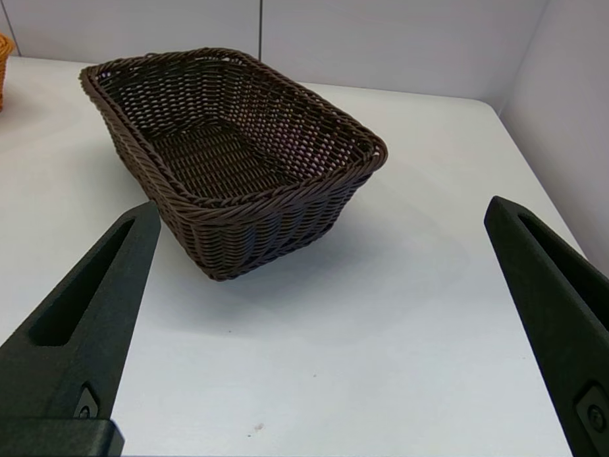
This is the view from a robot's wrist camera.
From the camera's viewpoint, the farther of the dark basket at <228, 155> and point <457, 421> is the dark basket at <228, 155>.
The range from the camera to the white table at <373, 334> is 389 mm.
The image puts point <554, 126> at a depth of 639 mm.
